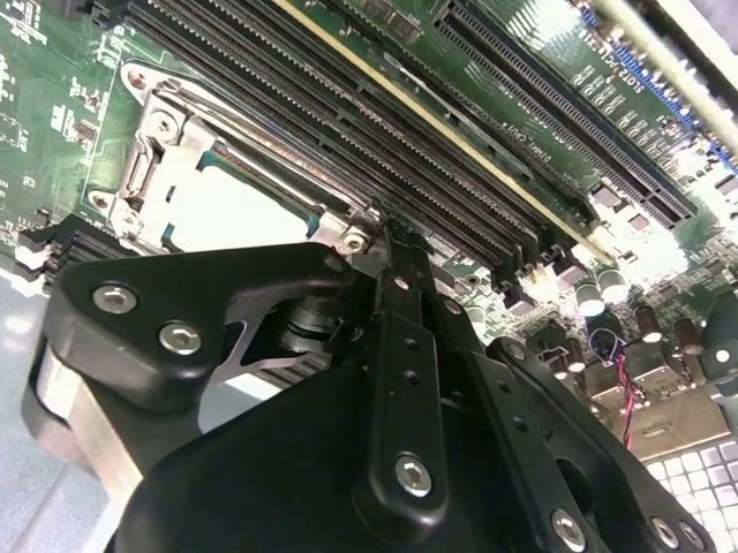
Checking pixel (149, 469) against pixel (458, 165), the farther from the camera turns out to be pixel (458, 165).
The segment joining pixel (627, 536) and pixel (359, 351) has a length of 5.7 cm.
Pixel (23, 219) sits 18.1 cm from the camera.
In the real scene, pixel (458, 165) and pixel (23, 219) are separated by 17.1 cm, point to point.
distance from pixel (111, 106) to pixel (149, 469) is roughly 12.3 cm
Of the two, pixel (111, 106) and pixel (627, 536), the one nearest the camera is pixel (627, 536).
Measured from the camera, pixel (160, 228) is 16.3 cm away.
